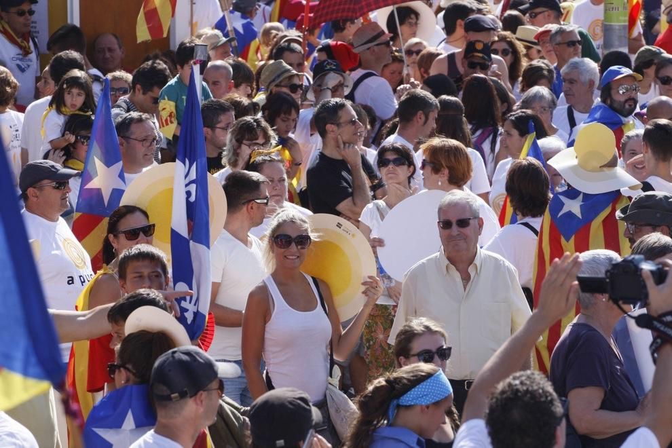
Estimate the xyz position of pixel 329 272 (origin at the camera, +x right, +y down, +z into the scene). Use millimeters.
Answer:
(-33, 248, 11195)

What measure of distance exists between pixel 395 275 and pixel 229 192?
100cm

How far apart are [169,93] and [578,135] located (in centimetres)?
472

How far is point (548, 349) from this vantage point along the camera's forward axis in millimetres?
10750

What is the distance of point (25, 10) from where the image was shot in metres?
19.5

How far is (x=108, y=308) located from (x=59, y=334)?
0.74ft

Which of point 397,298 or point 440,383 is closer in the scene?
point 440,383

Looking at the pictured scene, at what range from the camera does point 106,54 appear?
21.2 metres

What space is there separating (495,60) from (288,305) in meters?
9.56

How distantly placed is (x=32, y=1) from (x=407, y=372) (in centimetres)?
1235

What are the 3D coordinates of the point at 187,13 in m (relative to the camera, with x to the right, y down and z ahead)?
(-1.58, -2.23, 23.17)

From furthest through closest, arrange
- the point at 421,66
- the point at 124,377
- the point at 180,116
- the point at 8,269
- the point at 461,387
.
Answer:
the point at 421,66 > the point at 180,116 > the point at 461,387 > the point at 124,377 > the point at 8,269

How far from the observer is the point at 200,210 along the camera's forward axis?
9812 millimetres

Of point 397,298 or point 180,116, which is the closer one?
point 397,298

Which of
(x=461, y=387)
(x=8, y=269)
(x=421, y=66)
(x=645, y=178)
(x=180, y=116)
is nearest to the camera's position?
(x=8, y=269)

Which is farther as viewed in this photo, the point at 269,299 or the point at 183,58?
the point at 183,58

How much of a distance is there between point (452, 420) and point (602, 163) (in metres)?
3.62

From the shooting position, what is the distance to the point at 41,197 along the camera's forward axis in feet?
37.2

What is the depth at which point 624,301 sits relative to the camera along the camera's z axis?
6.45 metres

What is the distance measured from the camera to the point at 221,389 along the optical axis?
748 cm

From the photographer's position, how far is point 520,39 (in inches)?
880

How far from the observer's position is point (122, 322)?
331 inches

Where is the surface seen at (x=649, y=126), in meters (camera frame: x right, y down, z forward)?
(1.82, -0.56, 12.68)
